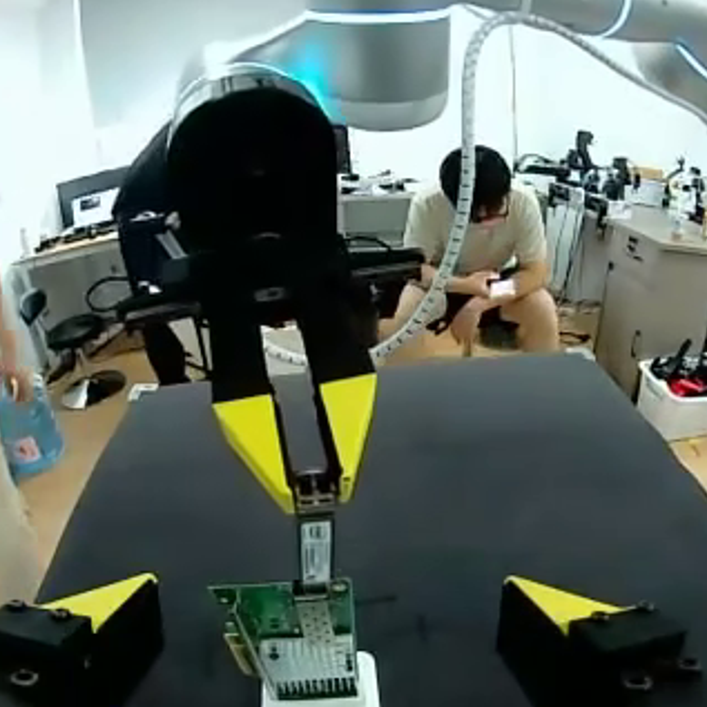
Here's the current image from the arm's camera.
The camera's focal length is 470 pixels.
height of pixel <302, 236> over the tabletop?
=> 0.277m
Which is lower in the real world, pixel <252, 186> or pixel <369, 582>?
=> Pixel <369, 582>
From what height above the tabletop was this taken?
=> 0.322m
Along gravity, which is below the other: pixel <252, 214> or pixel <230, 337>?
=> Pixel <230, 337>
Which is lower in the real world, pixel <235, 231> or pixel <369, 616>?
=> Pixel <369, 616>
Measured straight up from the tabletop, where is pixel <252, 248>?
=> 0.276m
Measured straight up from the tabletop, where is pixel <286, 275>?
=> 0.264m
